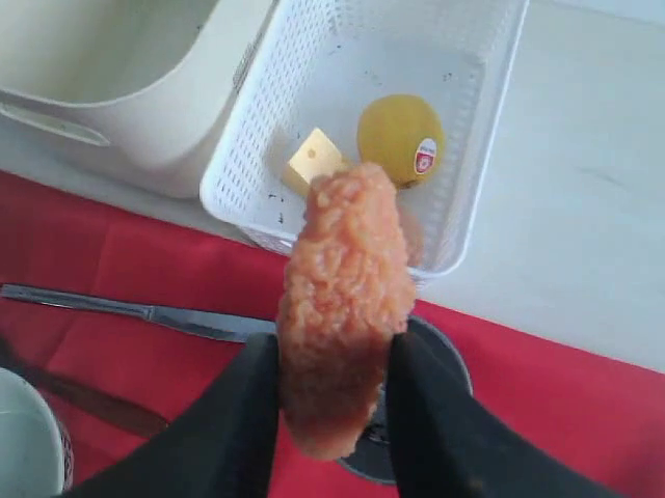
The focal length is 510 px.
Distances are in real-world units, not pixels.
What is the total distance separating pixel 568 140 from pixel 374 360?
32.1 centimetres

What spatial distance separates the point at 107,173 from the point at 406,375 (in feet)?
1.068

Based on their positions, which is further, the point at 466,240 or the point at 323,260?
the point at 466,240

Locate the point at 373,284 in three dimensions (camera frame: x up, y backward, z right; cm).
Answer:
(-1.1, -10.4, 0.9)

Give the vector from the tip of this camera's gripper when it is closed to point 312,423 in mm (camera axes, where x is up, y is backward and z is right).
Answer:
(-11, 8, -3)

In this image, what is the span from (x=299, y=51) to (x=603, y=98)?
224 mm

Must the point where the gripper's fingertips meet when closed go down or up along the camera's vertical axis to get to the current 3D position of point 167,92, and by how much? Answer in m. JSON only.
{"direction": "up", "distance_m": 0.098}

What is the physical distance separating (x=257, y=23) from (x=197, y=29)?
138 mm

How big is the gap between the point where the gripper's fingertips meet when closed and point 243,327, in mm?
228

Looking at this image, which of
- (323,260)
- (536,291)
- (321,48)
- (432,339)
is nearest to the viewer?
(323,260)

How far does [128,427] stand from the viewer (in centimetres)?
32.2

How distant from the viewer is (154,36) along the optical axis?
427 millimetres

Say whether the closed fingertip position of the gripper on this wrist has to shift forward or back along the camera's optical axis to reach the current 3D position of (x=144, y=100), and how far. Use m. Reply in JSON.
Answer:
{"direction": "forward", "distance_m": 0.126}

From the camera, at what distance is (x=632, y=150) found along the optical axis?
1.191 feet

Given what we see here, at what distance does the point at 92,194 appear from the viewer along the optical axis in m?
0.382

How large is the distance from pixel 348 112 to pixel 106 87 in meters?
0.196

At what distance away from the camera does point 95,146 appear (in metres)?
0.298

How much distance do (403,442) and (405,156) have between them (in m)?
0.241

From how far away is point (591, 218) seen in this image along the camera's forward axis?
1.144 ft

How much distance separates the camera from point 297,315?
10.5cm

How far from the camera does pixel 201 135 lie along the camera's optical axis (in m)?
0.299

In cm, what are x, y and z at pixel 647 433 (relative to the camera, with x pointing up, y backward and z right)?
(-11.4, -28.8, 17.7)

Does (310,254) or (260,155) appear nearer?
(310,254)

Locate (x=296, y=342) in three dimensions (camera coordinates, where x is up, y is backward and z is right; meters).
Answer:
(-0.023, -0.105, -0.007)

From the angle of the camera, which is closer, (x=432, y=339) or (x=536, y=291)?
(x=432, y=339)

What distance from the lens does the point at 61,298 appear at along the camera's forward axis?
35.6 cm

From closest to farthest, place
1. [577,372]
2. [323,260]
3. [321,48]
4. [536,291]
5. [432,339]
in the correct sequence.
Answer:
[323,260] → [432,339] → [577,372] → [536,291] → [321,48]
